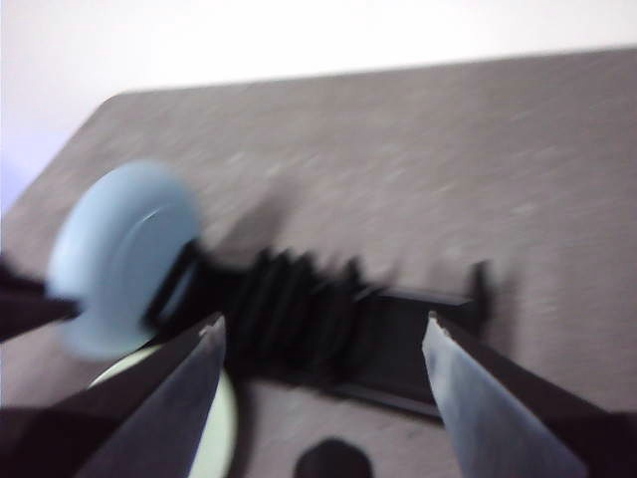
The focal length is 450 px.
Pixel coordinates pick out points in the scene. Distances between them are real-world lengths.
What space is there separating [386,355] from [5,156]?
1.224 meters

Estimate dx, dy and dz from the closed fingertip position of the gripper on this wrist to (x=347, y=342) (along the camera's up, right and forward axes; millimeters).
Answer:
(-72, 20, 284)

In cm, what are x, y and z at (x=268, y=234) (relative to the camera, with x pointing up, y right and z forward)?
(0.4, -7.3, 56.2)

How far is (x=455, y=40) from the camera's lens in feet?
2.089

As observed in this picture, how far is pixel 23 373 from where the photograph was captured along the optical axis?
0.542m

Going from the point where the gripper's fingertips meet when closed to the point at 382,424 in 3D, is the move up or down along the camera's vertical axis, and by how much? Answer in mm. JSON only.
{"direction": "down", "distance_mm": 132}

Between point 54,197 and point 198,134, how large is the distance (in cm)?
27.5

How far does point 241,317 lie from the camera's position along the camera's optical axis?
405 mm

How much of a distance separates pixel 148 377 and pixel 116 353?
38.9cm

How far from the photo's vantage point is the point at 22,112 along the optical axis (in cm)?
115.0

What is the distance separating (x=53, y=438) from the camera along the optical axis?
5.8 cm

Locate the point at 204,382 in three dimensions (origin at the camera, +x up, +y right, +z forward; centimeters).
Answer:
(-3.6, -3.0, 11.1)

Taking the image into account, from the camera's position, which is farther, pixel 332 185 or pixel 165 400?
pixel 332 185

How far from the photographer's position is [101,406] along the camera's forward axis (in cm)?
7.8

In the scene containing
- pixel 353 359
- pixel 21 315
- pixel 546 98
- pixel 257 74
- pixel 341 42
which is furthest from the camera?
pixel 257 74

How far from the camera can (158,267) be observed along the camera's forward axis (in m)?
0.444

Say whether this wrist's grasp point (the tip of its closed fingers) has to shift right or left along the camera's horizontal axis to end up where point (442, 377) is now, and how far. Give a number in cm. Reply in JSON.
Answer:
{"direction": "right", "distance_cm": 3.0}

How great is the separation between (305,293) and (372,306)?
7.0cm

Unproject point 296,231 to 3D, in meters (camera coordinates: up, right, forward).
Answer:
(0.008, -0.037, 0.550)

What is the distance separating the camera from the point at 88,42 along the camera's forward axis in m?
0.879

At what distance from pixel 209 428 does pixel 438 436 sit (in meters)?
0.208

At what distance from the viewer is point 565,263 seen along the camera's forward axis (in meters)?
0.414

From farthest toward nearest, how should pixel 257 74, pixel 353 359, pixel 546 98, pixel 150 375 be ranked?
pixel 257 74 > pixel 546 98 > pixel 353 359 > pixel 150 375

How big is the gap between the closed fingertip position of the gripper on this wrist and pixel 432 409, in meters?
0.265

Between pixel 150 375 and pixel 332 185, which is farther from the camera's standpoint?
pixel 332 185

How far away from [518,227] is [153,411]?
433 mm

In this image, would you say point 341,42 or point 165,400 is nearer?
point 165,400
